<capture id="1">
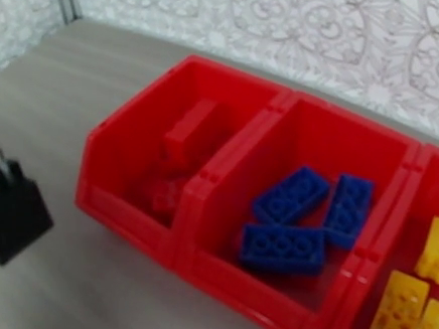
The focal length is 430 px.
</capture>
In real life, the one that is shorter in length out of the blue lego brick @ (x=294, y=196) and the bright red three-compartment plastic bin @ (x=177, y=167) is the blue lego brick.
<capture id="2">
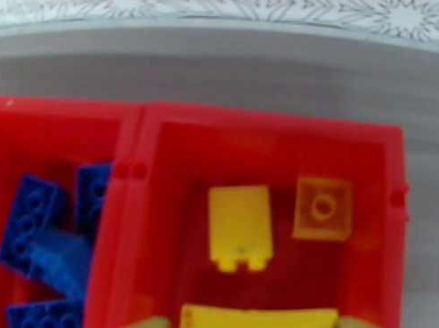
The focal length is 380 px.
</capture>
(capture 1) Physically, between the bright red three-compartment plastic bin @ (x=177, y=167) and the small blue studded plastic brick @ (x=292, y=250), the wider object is the bright red three-compartment plastic bin.
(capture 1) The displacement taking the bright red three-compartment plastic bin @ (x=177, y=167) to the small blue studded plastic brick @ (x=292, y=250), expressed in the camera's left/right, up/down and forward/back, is 10.1 centimeters right, 6.9 centimeters down and 4.9 centimeters back.
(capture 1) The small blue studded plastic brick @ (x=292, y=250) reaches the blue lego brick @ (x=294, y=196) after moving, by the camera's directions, 0.3 centimeters right, 4.2 centimeters up and 2.9 centimeters forward.
